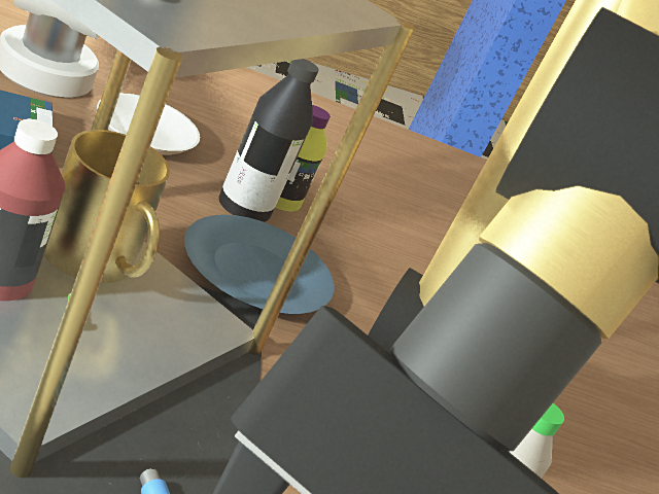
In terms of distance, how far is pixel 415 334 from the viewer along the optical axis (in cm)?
42.7

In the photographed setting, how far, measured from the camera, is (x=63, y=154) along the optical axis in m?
1.126

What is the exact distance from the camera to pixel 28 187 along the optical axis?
0.814 metres

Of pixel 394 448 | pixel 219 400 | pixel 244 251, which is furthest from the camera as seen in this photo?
pixel 244 251

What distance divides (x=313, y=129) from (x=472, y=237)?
36.6 centimetres

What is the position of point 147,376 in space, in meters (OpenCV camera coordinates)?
(-0.147, 0.105, 0.860)

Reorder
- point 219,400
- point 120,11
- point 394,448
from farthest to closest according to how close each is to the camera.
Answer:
point 219,400 → point 120,11 → point 394,448

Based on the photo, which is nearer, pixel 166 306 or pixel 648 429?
pixel 166 306

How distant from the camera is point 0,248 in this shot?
0.835m

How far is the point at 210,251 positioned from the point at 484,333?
68.6 centimetres

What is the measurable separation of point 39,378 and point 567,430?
542 millimetres

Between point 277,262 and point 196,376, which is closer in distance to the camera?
point 196,376

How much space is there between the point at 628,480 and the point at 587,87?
0.736m

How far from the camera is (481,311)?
412mm

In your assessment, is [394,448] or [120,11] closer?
[394,448]

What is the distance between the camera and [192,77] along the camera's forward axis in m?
1.420

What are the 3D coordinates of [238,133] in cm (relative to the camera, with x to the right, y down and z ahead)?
(-11.5, -14.3, 133.8)

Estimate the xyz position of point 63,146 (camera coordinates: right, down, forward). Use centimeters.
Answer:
(-28.6, -10.8, 114.0)

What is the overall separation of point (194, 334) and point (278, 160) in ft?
0.885

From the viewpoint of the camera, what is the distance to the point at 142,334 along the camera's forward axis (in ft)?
2.955

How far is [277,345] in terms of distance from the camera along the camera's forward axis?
998mm

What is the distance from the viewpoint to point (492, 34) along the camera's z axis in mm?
1839

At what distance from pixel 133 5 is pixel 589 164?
33.0 cm
